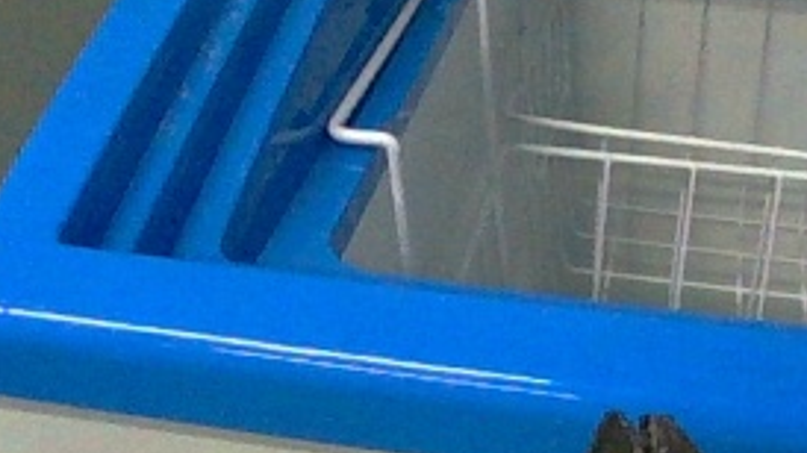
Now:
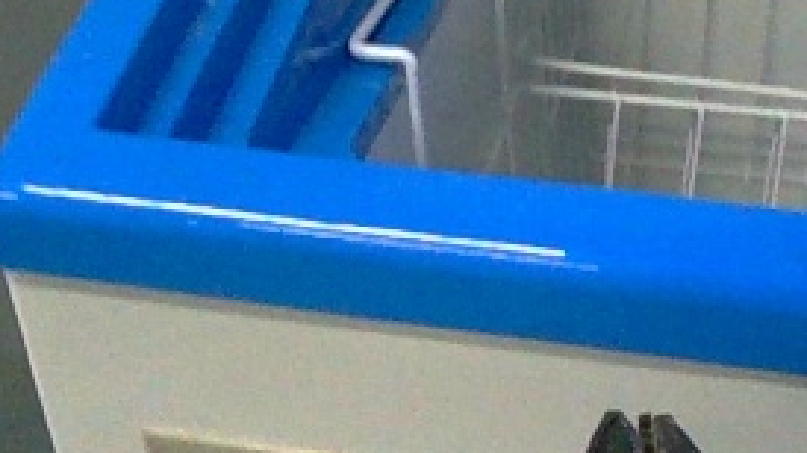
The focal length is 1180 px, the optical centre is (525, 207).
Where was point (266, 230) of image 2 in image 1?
[237, 356]
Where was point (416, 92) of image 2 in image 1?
[398, 173]
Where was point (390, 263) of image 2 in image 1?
[367, 391]
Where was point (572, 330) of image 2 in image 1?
out of view
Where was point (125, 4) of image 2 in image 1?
[93, 101]
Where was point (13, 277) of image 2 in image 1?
out of view
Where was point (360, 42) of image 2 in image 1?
[341, 124]
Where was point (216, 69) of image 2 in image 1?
[188, 166]
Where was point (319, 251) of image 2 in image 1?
[292, 378]
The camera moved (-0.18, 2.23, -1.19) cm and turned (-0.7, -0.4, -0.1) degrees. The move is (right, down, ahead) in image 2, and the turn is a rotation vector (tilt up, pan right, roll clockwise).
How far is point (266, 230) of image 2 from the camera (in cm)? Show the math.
Match in image 1: (237, 356)
Lens distortion: small
With the camera's turn undone = (237, 356) rotated by (0.7, 0.4, 0.1) degrees = (246, 341)
Shift in y = 341 - 230 = 111 px
Pixels from centre = 341 - 207 = 134 px
Depth = (focal length * move down - pixels from centre * move ahead) / shift = (1180 * 2.23 - 134 * (-1.19)) / 111 = (2631.4 - (-159.46)) / 111 = 2790.86 / 111 = 25.1 cm
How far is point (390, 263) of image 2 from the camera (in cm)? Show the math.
Match in image 1: (367, 391)
Lens distortion: small
With the camera's turn undone = (367, 391) rotated by (0.7, 0.4, 0.1) degrees = (375, 376)
Shift in y = 376 - 263 = 113 px
Pixels from centre = 376 - 207 = 169 px
Depth = (focal length * move down - pixels from centre * move ahead) / shift = (1180 * 2.23 - 169 * (-1.19)) / 113 = (2631.4 - (-201.11)) / 113 = 2832.51 / 113 = 25.1 cm
